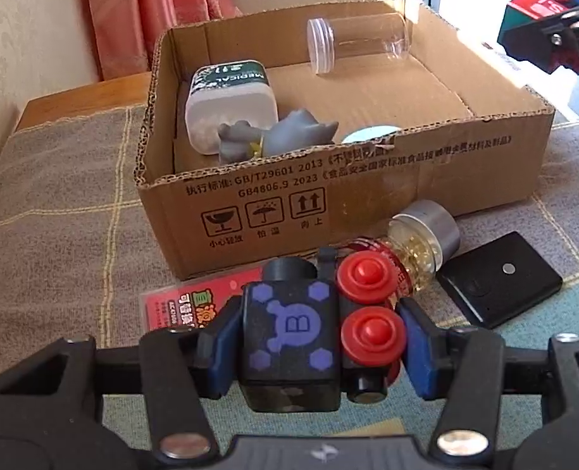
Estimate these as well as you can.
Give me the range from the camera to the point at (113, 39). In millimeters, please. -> approx. 828 millimeters
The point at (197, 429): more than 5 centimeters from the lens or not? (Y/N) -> Y
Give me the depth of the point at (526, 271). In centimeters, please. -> approx. 25.7 centimeters
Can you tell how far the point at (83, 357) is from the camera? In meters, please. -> approx. 0.087 meters
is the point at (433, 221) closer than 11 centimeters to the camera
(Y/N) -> N
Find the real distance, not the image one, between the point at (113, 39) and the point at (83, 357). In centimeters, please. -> approx. 89.8 centimeters
